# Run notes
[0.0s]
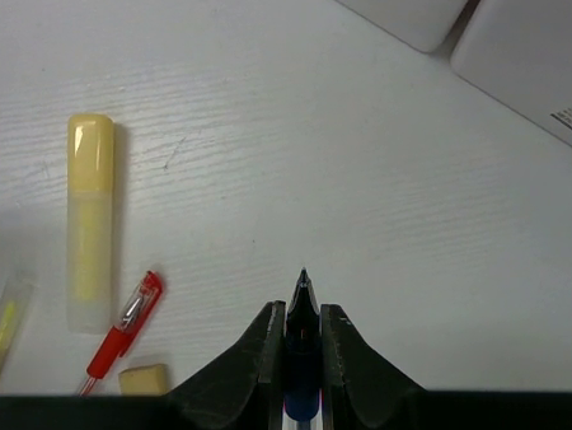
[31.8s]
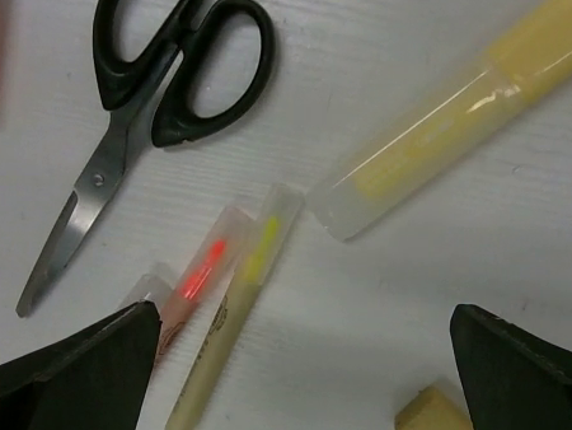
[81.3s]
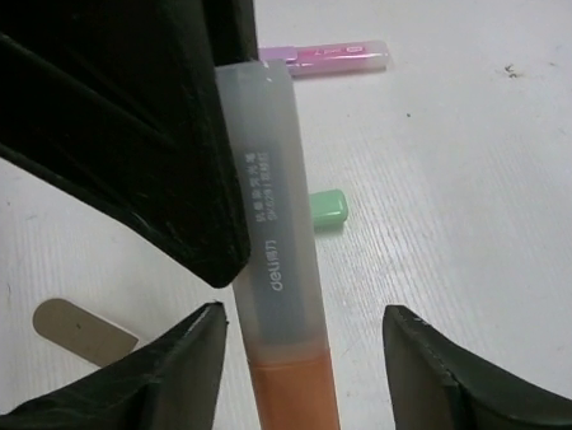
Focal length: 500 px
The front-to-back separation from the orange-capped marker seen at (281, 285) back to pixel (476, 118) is 26cm.
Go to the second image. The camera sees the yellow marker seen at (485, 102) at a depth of 17cm.
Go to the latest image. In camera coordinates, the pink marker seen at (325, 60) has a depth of 40cm.
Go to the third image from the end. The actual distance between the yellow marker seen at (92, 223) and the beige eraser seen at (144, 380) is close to 9cm.
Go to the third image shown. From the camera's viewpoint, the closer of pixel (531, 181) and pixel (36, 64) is pixel (36, 64).
